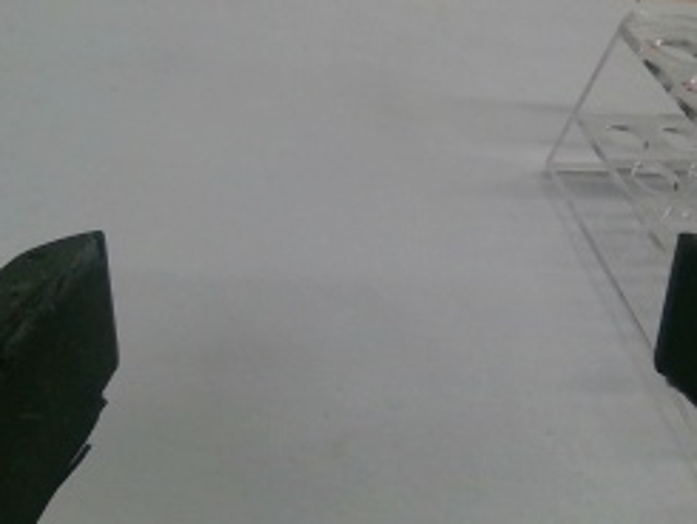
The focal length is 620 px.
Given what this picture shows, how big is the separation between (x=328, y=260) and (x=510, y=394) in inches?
2.93

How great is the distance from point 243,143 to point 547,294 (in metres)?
0.132

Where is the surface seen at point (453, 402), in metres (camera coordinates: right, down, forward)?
(0.031, 0.042, 0.188)

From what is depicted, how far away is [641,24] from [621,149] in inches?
2.63

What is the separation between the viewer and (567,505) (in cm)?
17.3

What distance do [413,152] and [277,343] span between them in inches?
4.55

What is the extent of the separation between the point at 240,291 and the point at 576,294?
0.120 metres

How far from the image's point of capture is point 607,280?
235 mm

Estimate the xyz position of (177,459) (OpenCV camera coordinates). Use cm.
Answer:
(-4.5, 5.2, 16.2)

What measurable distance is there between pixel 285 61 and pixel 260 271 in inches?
5.26

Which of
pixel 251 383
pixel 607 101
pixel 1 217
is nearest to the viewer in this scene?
pixel 251 383

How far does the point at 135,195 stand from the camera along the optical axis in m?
0.222

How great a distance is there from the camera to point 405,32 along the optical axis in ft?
1.098

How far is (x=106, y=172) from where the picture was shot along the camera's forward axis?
22.8 centimetres

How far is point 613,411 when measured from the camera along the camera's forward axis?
0.197 metres

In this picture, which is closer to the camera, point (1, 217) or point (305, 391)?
point (305, 391)

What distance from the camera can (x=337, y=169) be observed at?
251 mm

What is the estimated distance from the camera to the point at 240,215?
22.5cm

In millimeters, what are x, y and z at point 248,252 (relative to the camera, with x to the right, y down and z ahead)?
(-35, -4, 214)

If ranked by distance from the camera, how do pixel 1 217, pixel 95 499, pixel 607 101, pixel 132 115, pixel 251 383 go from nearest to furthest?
1. pixel 95 499
2. pixel 251 383
3. pixel 1 217
4. pixel 132 115
5. pixel 607 101

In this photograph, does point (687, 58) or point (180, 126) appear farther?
point (180, 126)

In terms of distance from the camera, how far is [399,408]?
0.184 meters

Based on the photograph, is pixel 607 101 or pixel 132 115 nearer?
pixel 132 115
